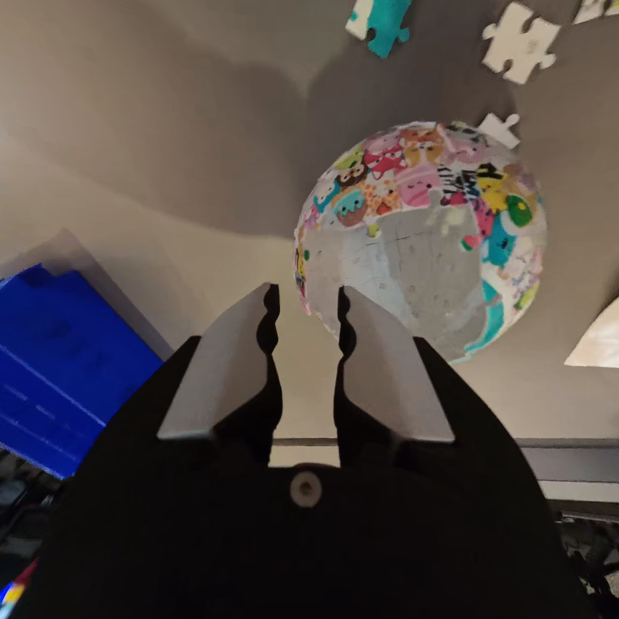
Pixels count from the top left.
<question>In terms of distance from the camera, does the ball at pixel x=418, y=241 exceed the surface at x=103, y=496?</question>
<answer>yes</answer>
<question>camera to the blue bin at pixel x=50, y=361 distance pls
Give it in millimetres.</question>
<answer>Looks like 233 millimetres.</answer>
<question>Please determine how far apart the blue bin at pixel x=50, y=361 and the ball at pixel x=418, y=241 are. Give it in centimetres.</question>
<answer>31.3 centimetres or so.</answer>
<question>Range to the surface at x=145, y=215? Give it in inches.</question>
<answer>About 9.3 inches from the camera.</answer>
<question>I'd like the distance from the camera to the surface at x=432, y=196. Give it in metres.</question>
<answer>About 0.094 metres from the camera.</answer>
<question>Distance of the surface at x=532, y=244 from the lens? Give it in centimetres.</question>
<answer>The camera is 9.8 centimetres from the surface at x=532, y=244.</answer>
